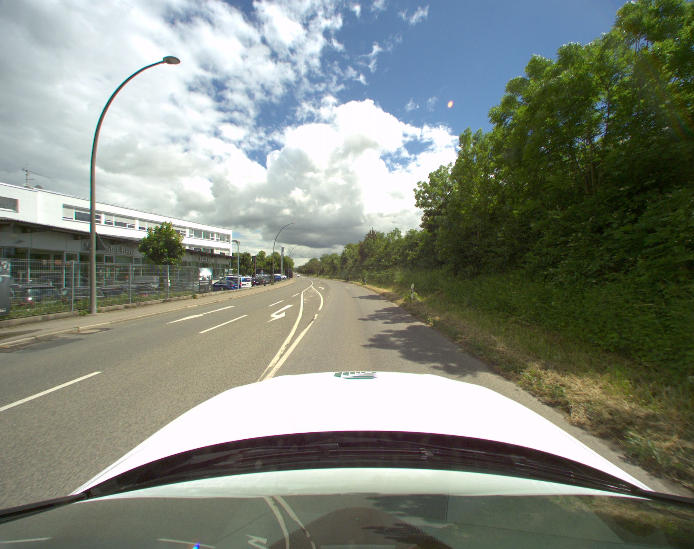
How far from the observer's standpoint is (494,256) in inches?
363

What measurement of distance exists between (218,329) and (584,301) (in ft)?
29.1

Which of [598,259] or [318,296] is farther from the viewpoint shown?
[318,296]

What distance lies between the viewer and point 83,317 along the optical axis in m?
9.80

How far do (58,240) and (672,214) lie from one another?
3213 cm

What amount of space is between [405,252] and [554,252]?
1926 cm

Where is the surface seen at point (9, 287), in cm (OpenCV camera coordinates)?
(-1051, 44, 797)

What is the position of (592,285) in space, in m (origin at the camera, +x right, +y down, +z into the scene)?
(5.25, 0.27, 5.67)

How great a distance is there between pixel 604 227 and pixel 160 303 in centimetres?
1814

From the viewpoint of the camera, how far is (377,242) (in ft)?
145

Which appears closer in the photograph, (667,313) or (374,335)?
(667,313)

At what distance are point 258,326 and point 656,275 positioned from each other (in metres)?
8.80

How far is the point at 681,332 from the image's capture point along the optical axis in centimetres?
332

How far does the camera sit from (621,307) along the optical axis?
423 cm

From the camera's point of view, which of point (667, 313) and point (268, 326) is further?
point (268, 326)

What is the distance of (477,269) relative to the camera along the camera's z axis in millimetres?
10775

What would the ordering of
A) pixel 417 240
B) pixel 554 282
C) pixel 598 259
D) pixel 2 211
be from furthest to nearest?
pixel 2 211, pixel 417 240, pixel 554 282, pixel 598 259

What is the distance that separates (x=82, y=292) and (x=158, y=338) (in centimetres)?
675

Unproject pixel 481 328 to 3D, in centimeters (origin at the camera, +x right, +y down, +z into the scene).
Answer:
(326, 138, 652)

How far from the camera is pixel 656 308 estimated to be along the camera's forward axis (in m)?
3.99

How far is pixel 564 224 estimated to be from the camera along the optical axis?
6080 mm

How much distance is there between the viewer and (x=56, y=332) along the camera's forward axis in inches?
289

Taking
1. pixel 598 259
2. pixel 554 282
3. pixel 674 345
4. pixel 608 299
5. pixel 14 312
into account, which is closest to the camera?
pixel 674 345
